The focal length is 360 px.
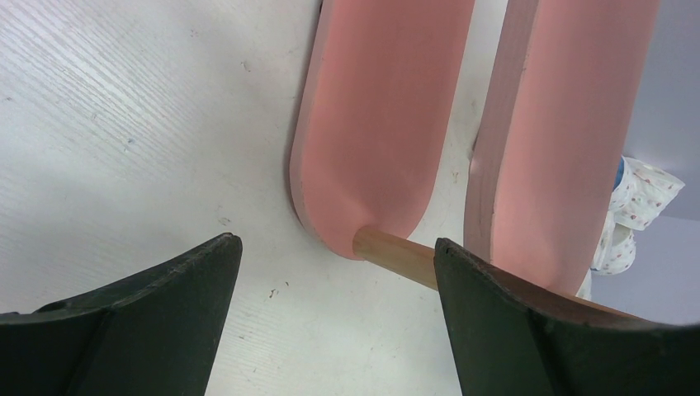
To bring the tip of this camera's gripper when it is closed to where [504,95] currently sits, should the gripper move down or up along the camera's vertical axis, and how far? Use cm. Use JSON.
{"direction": "up", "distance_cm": 6.7}

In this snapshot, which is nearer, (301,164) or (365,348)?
(301,164)

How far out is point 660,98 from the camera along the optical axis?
0.593 metres

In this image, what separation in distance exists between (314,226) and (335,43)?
0.493 feet

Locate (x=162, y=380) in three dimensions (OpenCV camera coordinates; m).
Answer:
(-0.047, 0.045, 0.089)

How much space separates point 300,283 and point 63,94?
227 millimetres

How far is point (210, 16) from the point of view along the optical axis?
0.248m

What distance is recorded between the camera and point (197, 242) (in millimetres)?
269

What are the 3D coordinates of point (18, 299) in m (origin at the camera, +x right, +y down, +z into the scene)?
(-0.193, 0.057, 0.207)

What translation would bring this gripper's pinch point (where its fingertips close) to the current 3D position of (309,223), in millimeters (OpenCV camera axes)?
(-28, 1, 153)

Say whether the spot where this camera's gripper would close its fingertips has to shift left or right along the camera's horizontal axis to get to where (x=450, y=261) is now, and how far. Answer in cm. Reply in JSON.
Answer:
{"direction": "right", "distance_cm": 4.1}

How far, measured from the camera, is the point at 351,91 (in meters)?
0.305

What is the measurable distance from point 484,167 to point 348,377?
0.324 meters

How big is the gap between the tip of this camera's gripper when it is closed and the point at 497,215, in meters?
0.078

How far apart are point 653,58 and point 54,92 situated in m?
0.743

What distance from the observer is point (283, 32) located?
0.284 m

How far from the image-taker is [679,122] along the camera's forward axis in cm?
61.0

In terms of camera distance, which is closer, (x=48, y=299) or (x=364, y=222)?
(x=48, y=299)

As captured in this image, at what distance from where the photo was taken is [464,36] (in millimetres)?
389

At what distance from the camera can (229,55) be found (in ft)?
0.853

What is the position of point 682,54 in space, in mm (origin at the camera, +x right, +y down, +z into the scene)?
(493, -218, 522)

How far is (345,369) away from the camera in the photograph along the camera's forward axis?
398 millimetres

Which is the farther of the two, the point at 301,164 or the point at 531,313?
the point at 301,164

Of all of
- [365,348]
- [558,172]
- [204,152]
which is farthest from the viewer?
[365,348]

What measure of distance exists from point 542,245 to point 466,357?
0.395 ft

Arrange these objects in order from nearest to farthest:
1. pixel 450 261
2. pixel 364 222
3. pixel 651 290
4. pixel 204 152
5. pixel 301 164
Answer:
pixel 450 261 < pixel 204 152 < pixel 301 164 < pixel 364 222 < pixel 651 290

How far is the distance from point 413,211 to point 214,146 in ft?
0.709
